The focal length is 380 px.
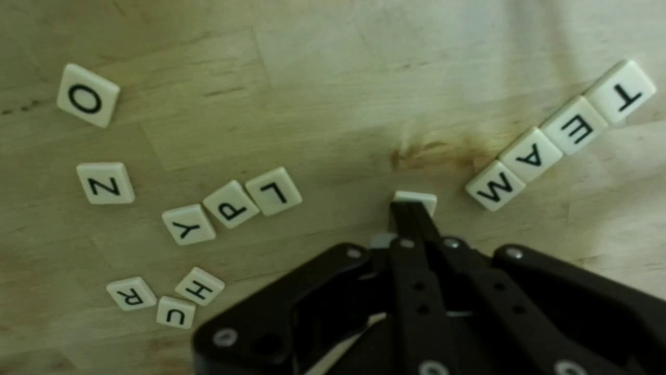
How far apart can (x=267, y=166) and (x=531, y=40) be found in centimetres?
11.2

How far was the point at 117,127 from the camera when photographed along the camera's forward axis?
154mm

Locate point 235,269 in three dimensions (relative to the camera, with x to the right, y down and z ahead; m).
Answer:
(-0.051, 0.041, 0.194)

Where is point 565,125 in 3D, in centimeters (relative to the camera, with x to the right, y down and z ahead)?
(9.0, -2.5, 14.9)

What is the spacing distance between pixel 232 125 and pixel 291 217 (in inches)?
1.96

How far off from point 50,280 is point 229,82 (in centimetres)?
14.9

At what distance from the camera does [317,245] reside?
186 mm

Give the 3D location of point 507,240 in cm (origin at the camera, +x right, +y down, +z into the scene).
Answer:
(8.3, 2.5, 18.5)

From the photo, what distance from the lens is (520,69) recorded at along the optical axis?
14.2 cm

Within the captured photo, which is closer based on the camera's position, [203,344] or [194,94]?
[203,344]

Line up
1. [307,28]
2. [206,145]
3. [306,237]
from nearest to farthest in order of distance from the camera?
[307,28] → [206,145] → [306,237]

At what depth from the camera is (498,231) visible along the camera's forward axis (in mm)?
182

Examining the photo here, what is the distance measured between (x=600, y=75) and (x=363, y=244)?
4.66 inches

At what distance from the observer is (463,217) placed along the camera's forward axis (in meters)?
0.178

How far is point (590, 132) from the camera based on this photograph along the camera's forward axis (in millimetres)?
151

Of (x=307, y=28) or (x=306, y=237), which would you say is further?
(x=306, y=237)

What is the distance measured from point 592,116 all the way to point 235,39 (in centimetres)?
13.8

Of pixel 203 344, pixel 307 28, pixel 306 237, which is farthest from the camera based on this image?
pixel 306 237

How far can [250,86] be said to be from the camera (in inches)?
5.73

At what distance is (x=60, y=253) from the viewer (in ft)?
0.619

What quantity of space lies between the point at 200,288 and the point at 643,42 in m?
0.215

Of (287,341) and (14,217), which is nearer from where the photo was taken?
(287,341)

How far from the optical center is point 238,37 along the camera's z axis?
136 millimetres
